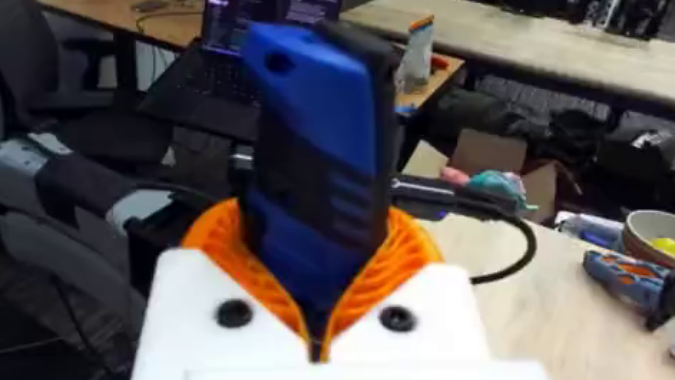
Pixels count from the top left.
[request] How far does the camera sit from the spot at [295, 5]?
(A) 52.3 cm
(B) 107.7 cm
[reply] (B)
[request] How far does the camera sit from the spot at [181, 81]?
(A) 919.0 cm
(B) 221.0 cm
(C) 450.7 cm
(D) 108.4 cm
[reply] (D)
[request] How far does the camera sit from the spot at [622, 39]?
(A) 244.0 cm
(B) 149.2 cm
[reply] (A)
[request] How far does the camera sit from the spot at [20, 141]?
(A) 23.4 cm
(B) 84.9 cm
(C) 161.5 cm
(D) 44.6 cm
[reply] (D)
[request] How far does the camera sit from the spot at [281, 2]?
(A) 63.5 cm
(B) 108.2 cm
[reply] (B)
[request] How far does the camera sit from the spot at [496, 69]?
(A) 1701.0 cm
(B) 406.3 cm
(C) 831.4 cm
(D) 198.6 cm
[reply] (D)
